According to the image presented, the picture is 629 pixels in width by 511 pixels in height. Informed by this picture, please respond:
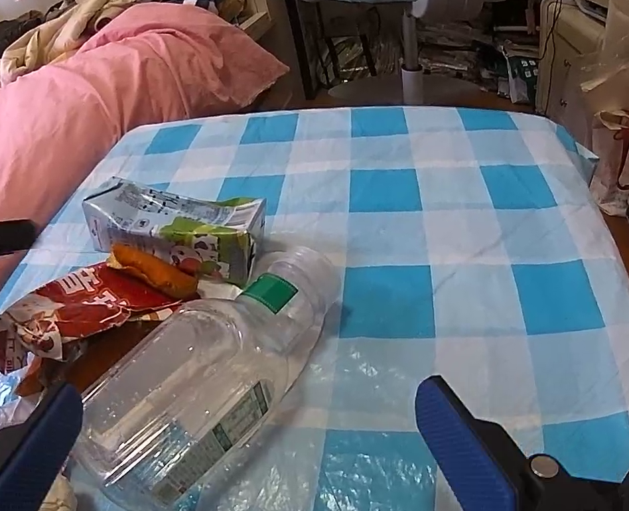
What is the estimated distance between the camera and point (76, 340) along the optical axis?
0.192 metres

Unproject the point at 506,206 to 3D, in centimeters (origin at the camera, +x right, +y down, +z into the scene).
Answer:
(14.9, -3.8, 28.8)

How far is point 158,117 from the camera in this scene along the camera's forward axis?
53.5 centimetres

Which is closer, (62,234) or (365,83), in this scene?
(62,234)

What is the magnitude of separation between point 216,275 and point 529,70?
140.1 cm

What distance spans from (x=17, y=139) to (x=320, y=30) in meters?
1.312

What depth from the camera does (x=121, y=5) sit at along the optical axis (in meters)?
0.729

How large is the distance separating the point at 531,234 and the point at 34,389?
1.157 feet

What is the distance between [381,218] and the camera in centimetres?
29.8

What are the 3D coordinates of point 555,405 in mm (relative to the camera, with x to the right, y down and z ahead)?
(131, 76, 178)

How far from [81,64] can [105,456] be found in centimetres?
67.4

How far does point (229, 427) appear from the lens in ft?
0.546

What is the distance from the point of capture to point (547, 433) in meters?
0.168

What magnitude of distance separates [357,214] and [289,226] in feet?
0.171

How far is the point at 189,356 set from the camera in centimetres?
17.8

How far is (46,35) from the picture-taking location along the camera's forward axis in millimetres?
699

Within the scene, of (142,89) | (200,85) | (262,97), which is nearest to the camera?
(142,89)

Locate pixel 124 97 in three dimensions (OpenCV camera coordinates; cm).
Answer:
(-26.2, -23.0, 50.5)

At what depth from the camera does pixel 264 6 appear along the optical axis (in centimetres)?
104.7

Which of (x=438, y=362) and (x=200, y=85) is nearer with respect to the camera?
(x=438, y=362)

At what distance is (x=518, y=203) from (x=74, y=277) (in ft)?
1.057

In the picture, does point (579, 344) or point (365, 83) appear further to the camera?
point (365, 83)

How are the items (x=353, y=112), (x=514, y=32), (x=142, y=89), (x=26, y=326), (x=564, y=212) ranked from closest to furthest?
(x=26, y=326) < (x=564, y=212) < (x=353, y=112) < (x=142, y=89) < (x=514, y=32)
